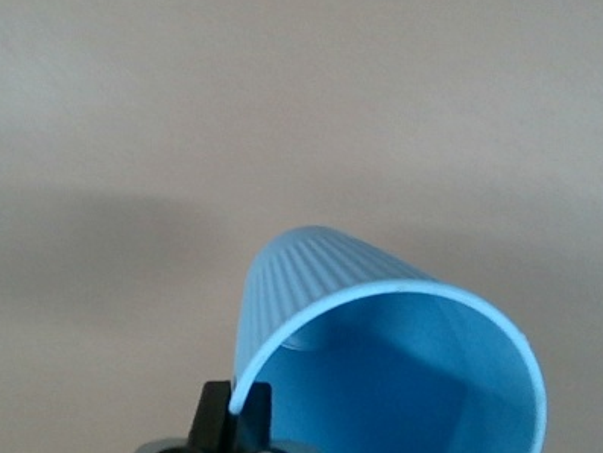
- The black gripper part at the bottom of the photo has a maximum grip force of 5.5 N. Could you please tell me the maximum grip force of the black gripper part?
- 5.5 N
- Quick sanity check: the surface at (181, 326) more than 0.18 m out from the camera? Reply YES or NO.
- YES.
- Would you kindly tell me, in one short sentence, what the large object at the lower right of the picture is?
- It is a light blue cup with ribbed sides.
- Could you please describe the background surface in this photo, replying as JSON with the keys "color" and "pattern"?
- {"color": "beige-grey", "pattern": "plain"}
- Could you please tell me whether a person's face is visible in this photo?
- No, there isn't one.
